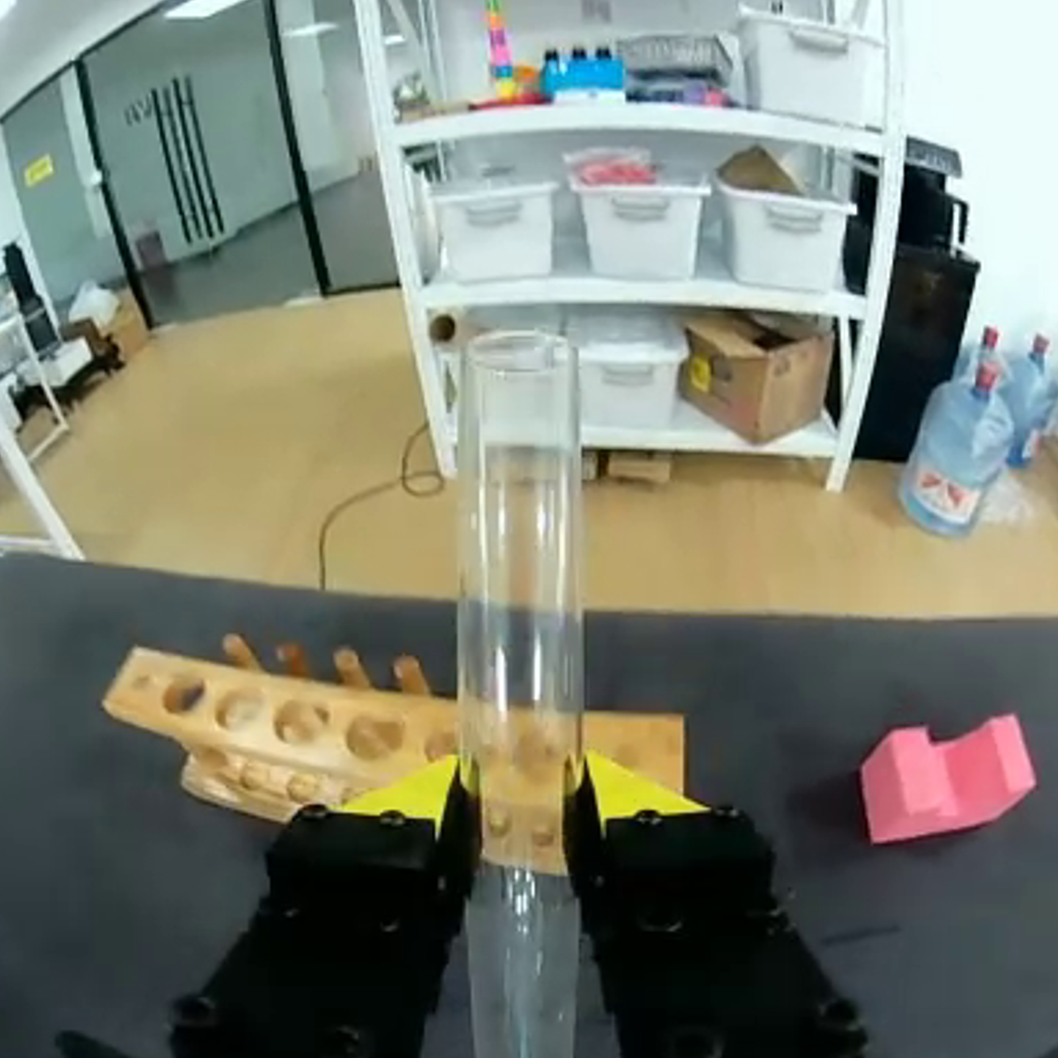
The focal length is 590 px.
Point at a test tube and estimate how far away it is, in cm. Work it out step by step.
Location: (519, 629)
Opposite edges: (462, 765), (581, 763)
Size in pixels = √((581 − 462)² + (765 − 763)²) = 119 px
True size ≈ 2.1 cm
Distance from the camera = focal length × true size / size in pixels = 590 × 2.1 / 119 = 10.4 cm
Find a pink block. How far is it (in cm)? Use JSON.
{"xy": [924, 786], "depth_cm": 19.7}
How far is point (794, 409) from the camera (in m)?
1.42
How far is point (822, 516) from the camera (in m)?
1.47
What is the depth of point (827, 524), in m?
1.45
